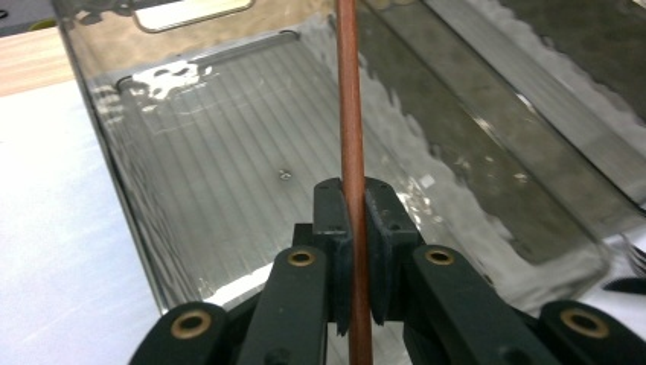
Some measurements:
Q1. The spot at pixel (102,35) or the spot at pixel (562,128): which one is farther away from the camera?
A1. The spot at pixel (562,128)

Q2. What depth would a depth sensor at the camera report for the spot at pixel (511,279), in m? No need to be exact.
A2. Roughly 0.20 m

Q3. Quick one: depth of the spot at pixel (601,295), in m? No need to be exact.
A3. Roughly 0.20 m

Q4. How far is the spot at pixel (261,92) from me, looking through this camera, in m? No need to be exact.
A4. Roughly 0.25 m

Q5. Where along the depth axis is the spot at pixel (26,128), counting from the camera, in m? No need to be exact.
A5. Roughly 0.21 m

